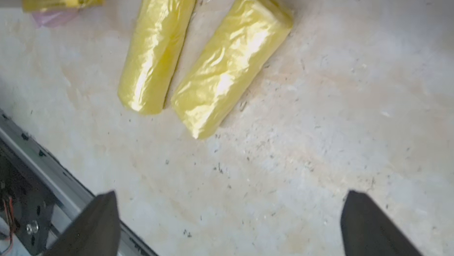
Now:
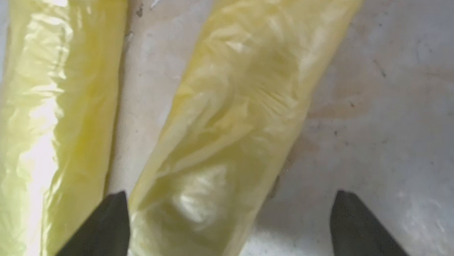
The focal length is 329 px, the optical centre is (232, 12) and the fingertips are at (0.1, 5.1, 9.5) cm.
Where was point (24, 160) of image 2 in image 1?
[140, 58]
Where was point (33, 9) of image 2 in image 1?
out of view
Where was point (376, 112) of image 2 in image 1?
[296, 85]
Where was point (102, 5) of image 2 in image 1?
out of view
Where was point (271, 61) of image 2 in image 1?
[242, 44]
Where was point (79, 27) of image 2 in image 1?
[171, 6]
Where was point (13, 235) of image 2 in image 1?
[130, 88]
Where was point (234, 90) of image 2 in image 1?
[225, 52]
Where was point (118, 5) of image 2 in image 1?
out of view
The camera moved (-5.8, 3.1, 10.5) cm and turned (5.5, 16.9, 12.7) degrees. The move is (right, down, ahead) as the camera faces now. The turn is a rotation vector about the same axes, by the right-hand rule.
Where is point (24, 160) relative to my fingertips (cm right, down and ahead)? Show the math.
Same point in image 1: (140, 58)
Lens distortion: small, but non-square pixels can throw off triangulation
Depth ≈ 11.5 cm
Right of the camera ≈ -7.3 cm
Down from the camera ≈ 4.8 cm
Offset = (right, down, depth) - fingertips = (-7.3, 4.8, 11.5) - (0.1, 5.1, 9.5) = (-7.4, -0.3, 2.0) cm
Between the fingers? no
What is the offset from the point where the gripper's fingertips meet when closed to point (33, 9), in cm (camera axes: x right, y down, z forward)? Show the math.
Same point in image 1: out of view, so can't triangulate
Depth ≈ 11.1 cm
Right of the camera = (x - centre x) · depth / focal length = (33 - 232) · 11.1 / 329 = -6.7 cm
Down from the camera = (y - centre y) · depth / focal length = (9 - 12) · 11.1 / 329 = -0.1 cm
Offset = (right, down, depth) - fingertips = (-6.7, -0.1, 11.1) - (0.1, 5.1, 9.5) = (-6.8, -5.2, 1.6) cm
Between the fingers? no
